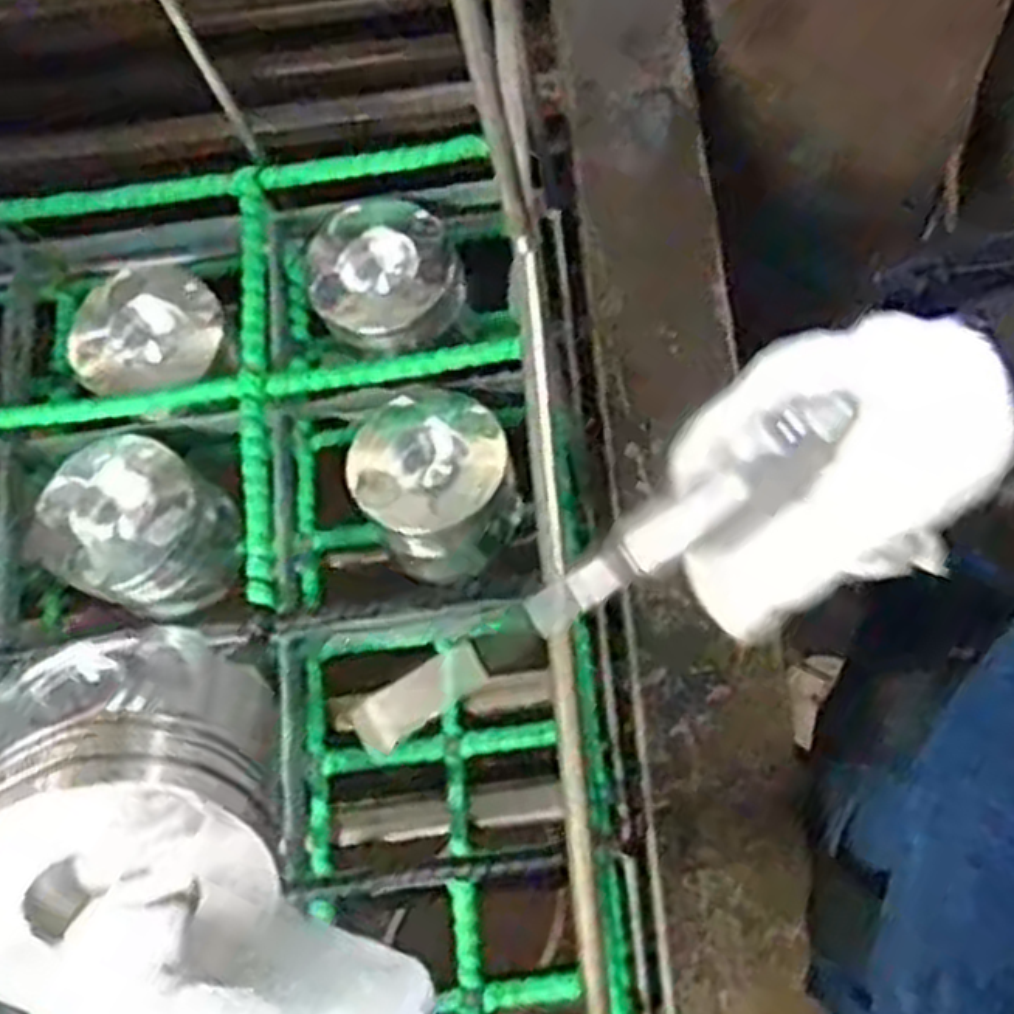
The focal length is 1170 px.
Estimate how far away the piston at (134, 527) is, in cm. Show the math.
Edges: (30, 527), (241, 527)
Physical size ≈ 12.3 cm
Size in pixels = 241 - 30 = 211 px
Distance = focal length · physical size / size in pixels = 1170 · 12.3 / 211 = 68.2 cm
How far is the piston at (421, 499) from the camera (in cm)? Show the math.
Edges: (433, 390), (433, 584)
Physical size ≈ 11.3 cm
Size in pixels = 584 - 390 = 194 px
Distance = focal length · physical size / size in pixels = 1170 · 11.3 / 194 = 68.1 cm
